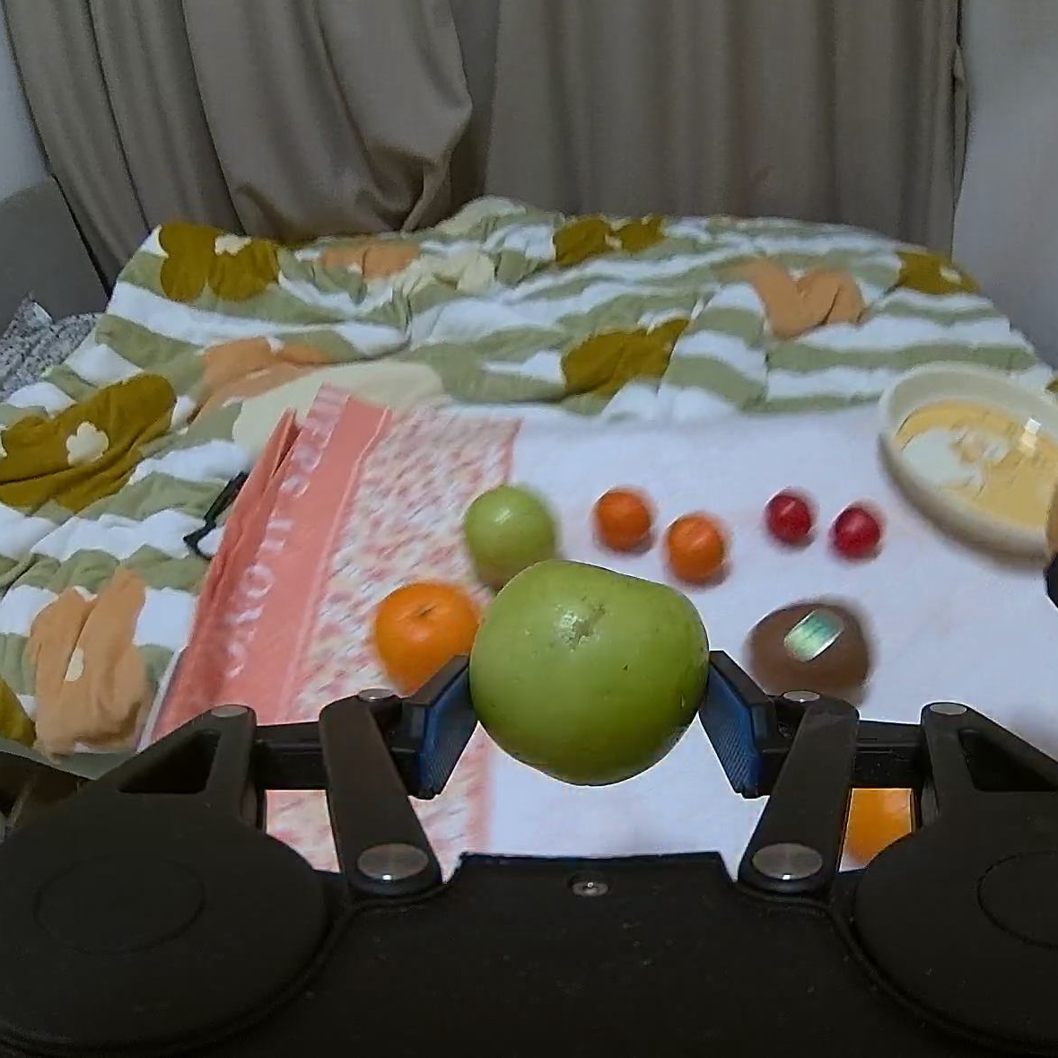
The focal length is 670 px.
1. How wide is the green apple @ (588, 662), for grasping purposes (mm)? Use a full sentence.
To grasp the green apple @ (588, 662), the gripper must open about 47 mm.
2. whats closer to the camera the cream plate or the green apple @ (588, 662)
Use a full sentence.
Comparing how far the cream plate and the green apple @ (588, 662) are from the camera, the nearer is the green apple.
